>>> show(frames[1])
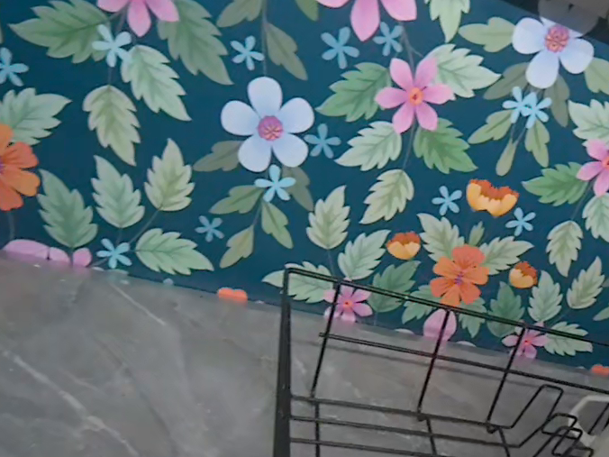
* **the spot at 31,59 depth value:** 62.4 centimetres
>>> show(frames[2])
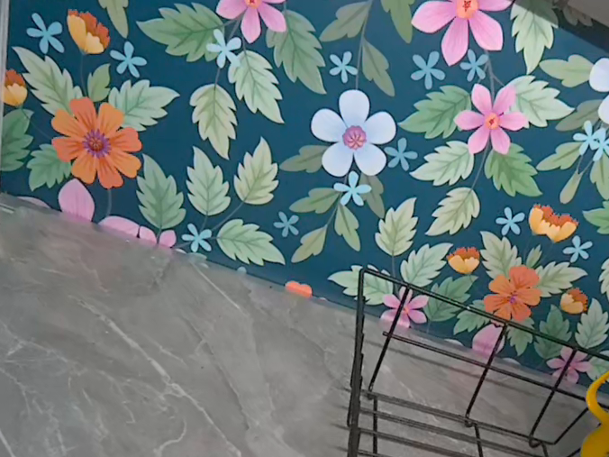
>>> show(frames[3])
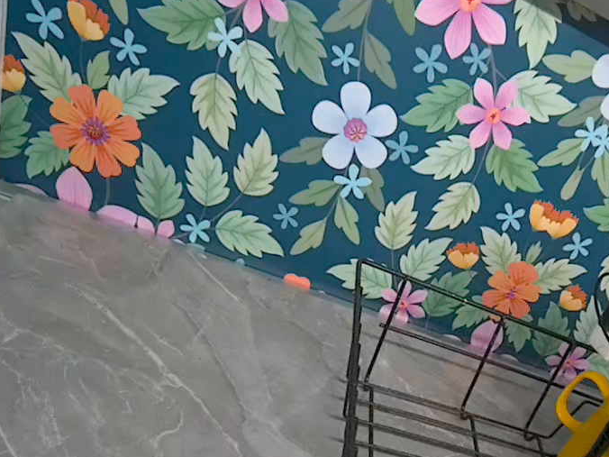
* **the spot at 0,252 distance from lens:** 61.5 centimetres
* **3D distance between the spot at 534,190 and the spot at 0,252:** 53.5 centimetres
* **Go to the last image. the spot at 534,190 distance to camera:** 67.0 centimetres
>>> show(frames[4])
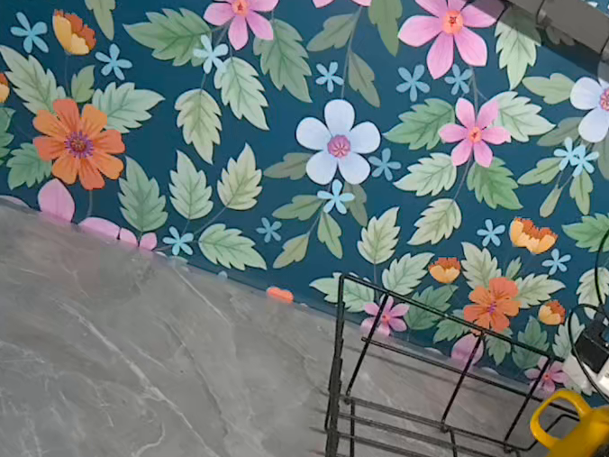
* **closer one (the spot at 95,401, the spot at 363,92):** The spot at 95,401
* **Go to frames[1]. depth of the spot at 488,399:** 63.9 centimetres
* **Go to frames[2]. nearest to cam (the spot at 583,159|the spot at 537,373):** The spot at 583,159
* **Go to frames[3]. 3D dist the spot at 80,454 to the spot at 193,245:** 29.2 centimetres
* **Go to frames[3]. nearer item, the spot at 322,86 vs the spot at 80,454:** The spot at 80,454
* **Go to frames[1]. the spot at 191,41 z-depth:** 61.1 centimetres
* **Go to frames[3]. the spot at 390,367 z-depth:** 64.2 centimetres
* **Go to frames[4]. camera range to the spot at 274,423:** 55.9 centimetres
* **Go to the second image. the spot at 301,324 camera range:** 67.1 centimetres
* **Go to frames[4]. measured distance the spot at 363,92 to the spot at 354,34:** 5.3 centimetres
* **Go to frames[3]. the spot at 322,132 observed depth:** 67.1 centimetres
